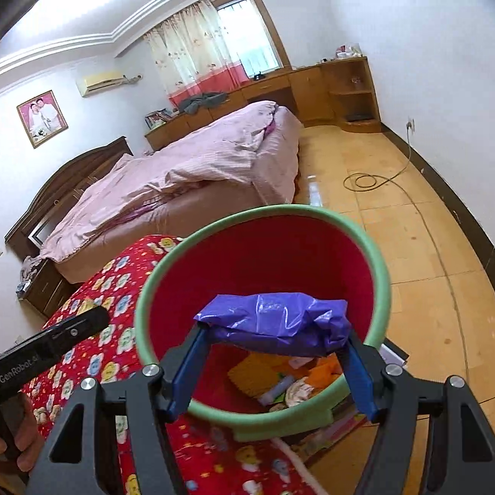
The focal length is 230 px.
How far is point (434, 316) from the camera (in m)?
0.64
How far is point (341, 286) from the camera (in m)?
0.29
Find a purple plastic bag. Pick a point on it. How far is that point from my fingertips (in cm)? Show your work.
Where the fingertips would meet: at (272, 329), depth ≈ 12.9 cm
Purple plastic bag: at (288, 323), depth ≈ 10.4 cm
Ahead = object depth - fingertip depth = 10.4 - 12.9 = -2.5 cm
Right of the fingertips ≈ 0.7 cm
Down from the fingertips ≈ -1.0 cm
Total distance = √(ahead² + right² + down²) = √((-2.5)² + 0.7² + (-1.0)²) = 2.8 cm
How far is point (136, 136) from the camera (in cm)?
272.3
